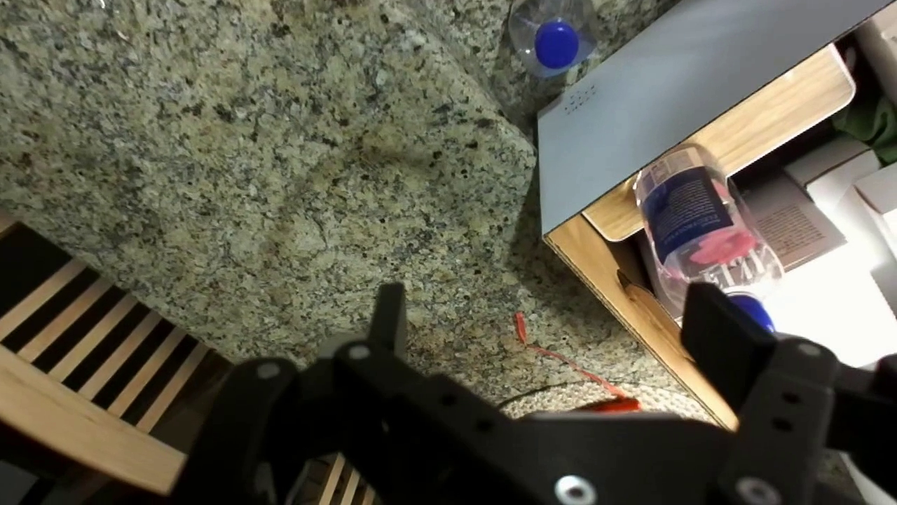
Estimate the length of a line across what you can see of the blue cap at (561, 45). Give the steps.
Actual size ~ 3.0 cm
Endpoints: (535, 45), (578, 45)
Size in pixels = 578 - 535 = 43 px
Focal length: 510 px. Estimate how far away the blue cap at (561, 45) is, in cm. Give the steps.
Depth = focal length * actual size / size in pixels = 510 * 3.0 / 43 = 35.6 cm
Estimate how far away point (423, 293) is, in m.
0.584
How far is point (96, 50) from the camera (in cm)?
46.4
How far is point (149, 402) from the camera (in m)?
1.369
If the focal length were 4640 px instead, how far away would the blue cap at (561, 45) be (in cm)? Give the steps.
Depth = focal length * actual size / size in pixels = 4640 * 3.0 / 43 = 323.7 cm
